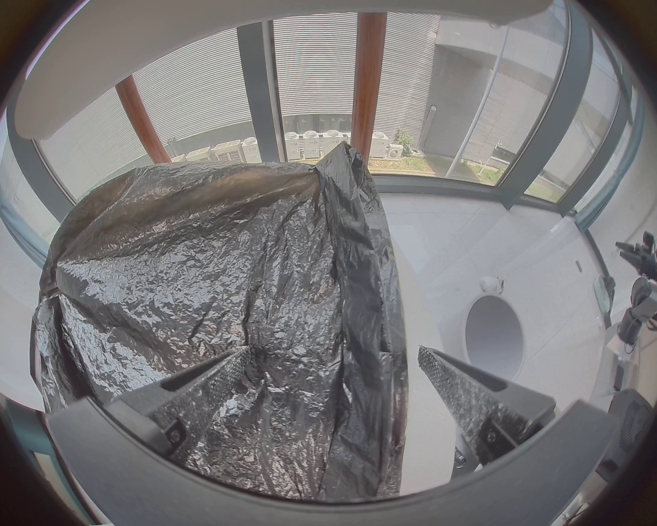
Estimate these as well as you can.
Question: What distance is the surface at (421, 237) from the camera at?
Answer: ~69.0 cm

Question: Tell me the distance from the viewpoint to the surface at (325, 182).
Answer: ~14.5 cm

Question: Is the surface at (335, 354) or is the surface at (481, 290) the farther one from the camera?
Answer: The surface at (481, 290)

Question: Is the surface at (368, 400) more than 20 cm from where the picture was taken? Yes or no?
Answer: No

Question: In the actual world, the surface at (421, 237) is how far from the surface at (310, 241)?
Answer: ~69.6 cm

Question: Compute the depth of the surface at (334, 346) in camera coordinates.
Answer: ~9.9 cm

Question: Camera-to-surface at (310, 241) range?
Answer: ~13.0 cm

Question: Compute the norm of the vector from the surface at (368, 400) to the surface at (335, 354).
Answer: ~3.1 cm

